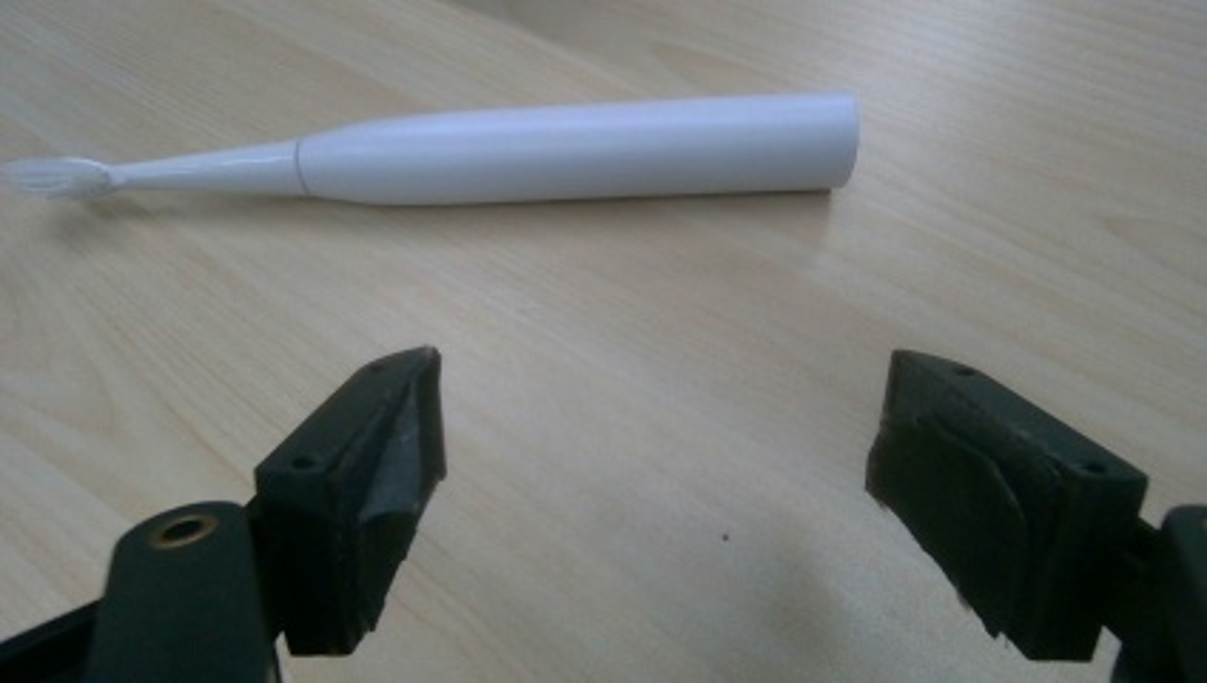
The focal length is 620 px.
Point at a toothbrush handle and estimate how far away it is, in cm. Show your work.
Pixel: (764, 143)
Endpoints: (300, 162), (855, 139)
Span in the image = sqrt((855 - 300)^2 + (162 - 139)^2) = 555 px
Real span ≈ 14.9 cm
Distance = focal length * real span / span in the image = 620 * 14.9 / 555 = 16.6 cm
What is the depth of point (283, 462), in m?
0.064
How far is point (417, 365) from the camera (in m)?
0.086
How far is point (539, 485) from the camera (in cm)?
13.9
